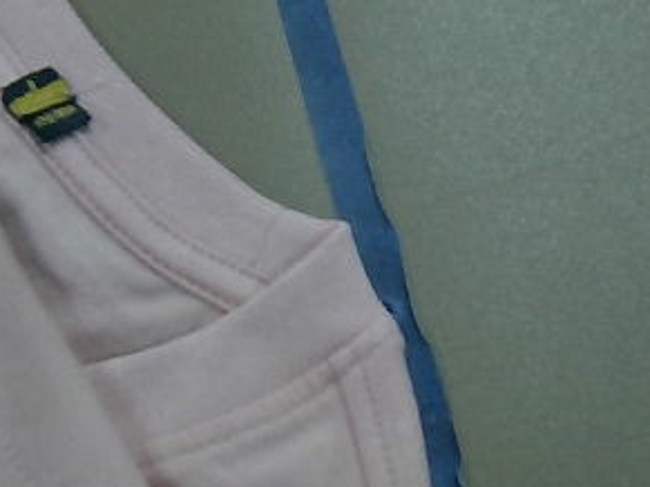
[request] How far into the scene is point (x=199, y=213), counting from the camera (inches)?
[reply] 8 in
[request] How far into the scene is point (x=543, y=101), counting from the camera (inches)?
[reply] 8 in
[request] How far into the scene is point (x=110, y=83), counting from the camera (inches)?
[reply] 8 in
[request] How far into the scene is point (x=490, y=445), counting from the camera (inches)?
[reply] 7 in
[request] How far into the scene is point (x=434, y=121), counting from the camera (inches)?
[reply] 8 in
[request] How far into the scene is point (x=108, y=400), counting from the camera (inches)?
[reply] 7 in
